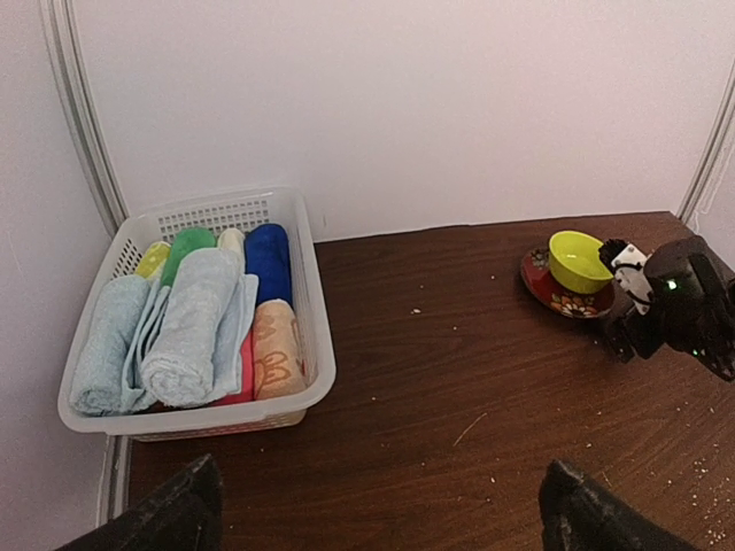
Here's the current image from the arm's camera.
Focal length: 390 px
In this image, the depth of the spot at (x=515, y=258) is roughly 23 inches.
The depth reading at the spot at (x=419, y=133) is 21 inches.
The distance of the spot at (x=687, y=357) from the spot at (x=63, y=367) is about 32 inches.
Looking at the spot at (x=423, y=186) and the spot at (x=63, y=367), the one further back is the spot at (x=423, y=186).
